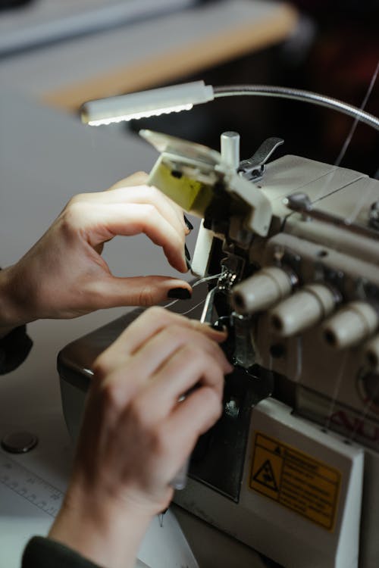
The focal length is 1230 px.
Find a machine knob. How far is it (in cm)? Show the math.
Location: (302, 310)
Edges: (272, 328), (333, 291)
Size in pixels = sqrt((333 - 272)^2 + (328 - 291)^2) = 71 px
Real size: about 4.2 cm
Depth = focal length * real size / size in pixels = 1230 * 4.2 / 71 = 72.8 cm
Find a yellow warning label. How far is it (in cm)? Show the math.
Location: (295, 480)
Edges: (254, 449), (336, 510)
Size in pixels = sqrt((336 - 254)^2 + (510 - 449)^2) = 102 px
Real size: about 6.6 cm
Depth = focal length * real size / size in pixels = 1230 * 6.6 / 102 = 79.6 cm
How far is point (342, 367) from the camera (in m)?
0.75
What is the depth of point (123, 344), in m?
0.77
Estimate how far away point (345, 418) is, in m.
0.77
